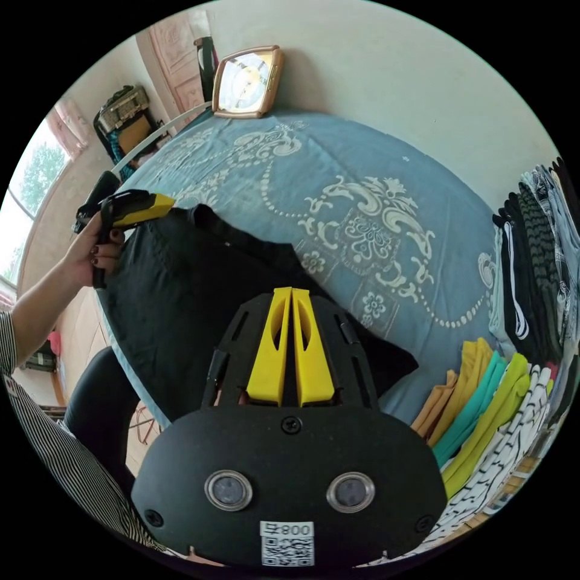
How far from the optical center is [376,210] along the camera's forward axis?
0.302m

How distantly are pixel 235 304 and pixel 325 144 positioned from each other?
50.2 centimetres

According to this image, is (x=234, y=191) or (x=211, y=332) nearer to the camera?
(x=211, y=332)

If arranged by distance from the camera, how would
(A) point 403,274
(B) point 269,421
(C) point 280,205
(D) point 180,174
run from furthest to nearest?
1. (D) point 180,174
2. (C) point 280,205
3. (A) point 403,274
4. (B) point 269,421

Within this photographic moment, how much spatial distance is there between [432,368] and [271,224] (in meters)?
0.392

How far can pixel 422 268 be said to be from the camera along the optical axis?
26.3 centimetres

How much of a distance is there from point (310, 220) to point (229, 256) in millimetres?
164

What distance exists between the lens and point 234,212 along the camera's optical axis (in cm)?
32.6

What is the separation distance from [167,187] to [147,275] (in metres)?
0.334

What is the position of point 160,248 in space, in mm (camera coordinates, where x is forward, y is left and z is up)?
(291, 285, 100)

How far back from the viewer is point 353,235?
289 millimetres

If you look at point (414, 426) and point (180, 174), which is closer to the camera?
point (414, 426)

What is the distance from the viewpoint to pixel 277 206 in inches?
12.60

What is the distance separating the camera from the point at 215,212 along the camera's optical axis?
33.2 cm

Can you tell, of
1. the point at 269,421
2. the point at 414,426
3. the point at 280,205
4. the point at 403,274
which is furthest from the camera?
the point at 280,205

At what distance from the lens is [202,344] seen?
0.793 ft

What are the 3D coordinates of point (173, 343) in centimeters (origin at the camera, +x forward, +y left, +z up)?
(24.3, 20.5, -8.2)

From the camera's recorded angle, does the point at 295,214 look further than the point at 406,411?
Yes

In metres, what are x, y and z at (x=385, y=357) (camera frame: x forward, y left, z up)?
(0.212, -0.132, -0.089)

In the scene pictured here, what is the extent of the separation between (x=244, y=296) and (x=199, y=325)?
3.58 inches

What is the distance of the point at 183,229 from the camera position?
294mm

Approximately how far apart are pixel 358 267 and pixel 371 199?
0.173 metres

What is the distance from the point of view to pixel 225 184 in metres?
0.357
